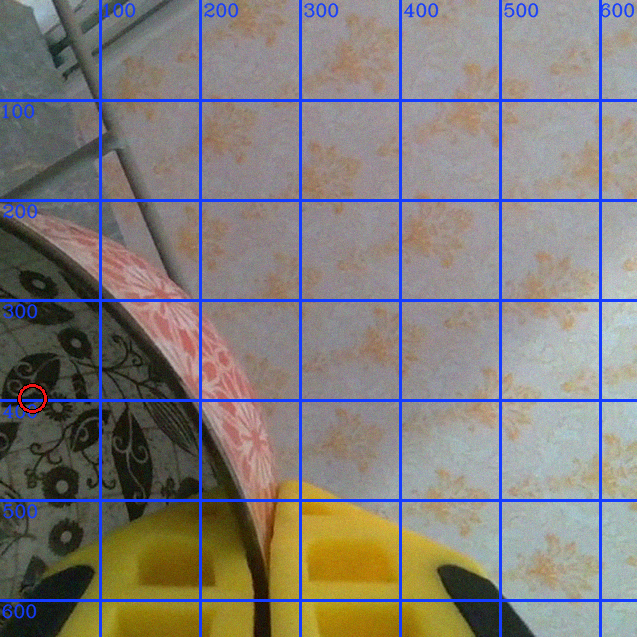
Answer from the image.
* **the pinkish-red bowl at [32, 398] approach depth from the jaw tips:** 4.0cm.
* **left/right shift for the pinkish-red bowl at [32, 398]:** 5.9cm left.
